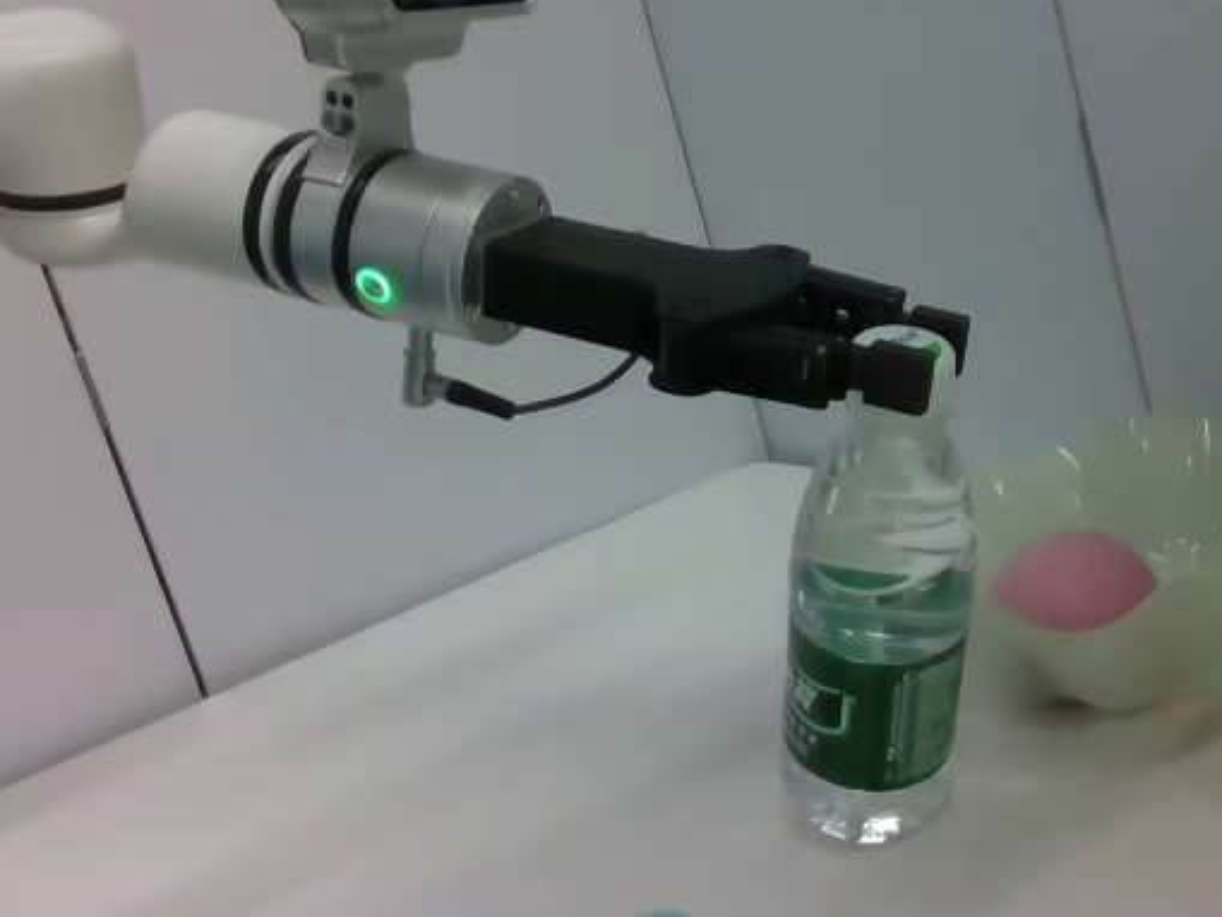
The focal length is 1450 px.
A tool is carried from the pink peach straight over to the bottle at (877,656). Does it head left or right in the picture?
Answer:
left
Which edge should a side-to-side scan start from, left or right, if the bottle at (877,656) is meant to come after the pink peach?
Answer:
right
